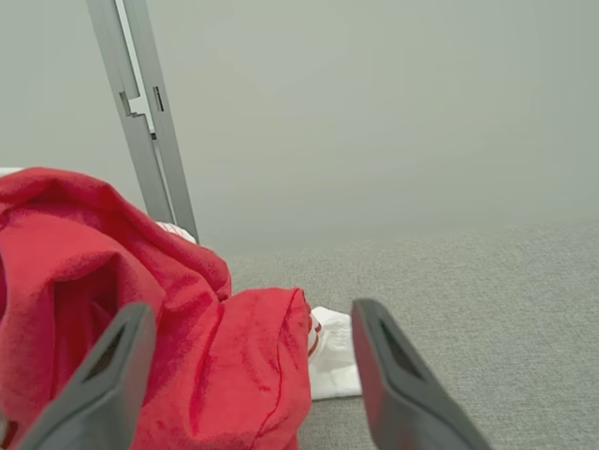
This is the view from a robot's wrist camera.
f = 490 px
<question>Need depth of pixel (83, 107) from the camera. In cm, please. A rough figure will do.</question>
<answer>72 cm</answer>
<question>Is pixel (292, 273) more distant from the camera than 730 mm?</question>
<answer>no</answer>
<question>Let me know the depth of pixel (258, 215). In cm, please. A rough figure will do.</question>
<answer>79 cm</answer>
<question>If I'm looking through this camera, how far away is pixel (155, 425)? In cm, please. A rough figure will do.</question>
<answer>19 cm</answer>
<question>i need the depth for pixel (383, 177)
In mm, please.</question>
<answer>772 mm</answer>
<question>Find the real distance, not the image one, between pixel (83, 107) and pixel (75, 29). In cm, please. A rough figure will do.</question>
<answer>10 cm</answer>
